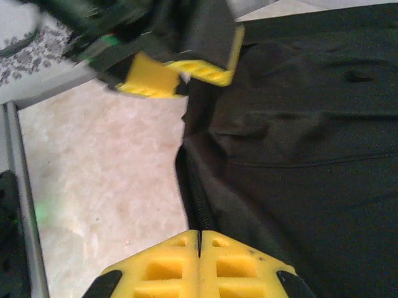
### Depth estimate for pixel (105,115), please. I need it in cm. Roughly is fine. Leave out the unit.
43

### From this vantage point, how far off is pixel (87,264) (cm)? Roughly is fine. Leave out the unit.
26

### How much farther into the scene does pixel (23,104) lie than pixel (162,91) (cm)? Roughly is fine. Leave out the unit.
31

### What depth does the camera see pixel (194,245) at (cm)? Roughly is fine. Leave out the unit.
8

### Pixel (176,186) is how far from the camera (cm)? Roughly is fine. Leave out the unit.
31

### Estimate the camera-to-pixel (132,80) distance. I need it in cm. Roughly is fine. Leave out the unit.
19

